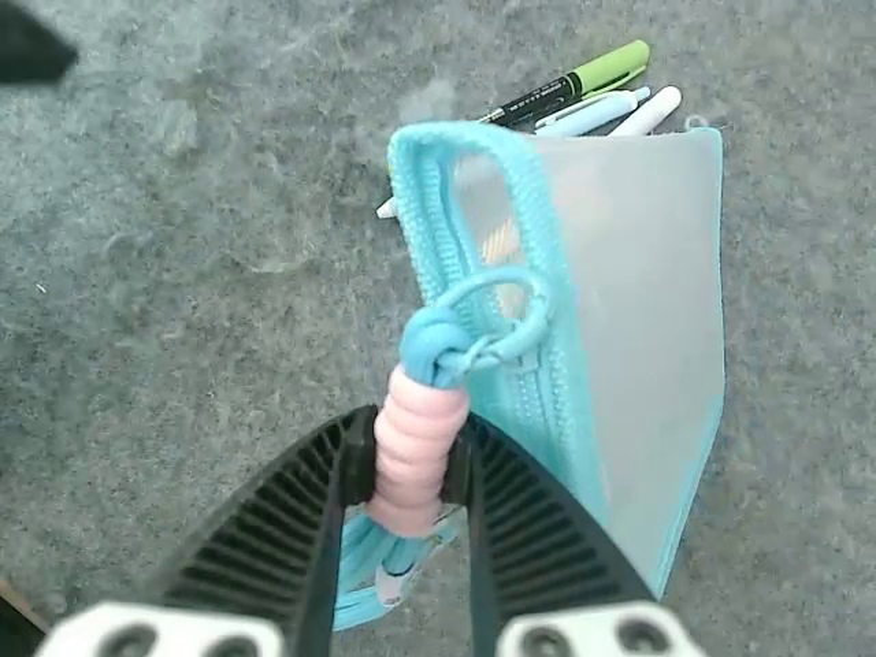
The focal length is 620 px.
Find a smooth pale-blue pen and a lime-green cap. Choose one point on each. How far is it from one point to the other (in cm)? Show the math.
Smooth pale-blue pen: at (594, 112), depth ≈ 29.1 cm
Lime-green cap: at (612, 69), depth ≈ 29.3 cm
Difference in the image plane ≈ 2.3 cm
Depth difference = 29.3 − 29.1 = 0.2 cm
Straight-line distance = √(difference in the image plane² + depth difference²) = √(2.3² + 0.2²) = 2.3 cm
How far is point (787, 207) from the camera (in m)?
0.313
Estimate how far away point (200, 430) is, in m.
0.261
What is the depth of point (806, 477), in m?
0.305
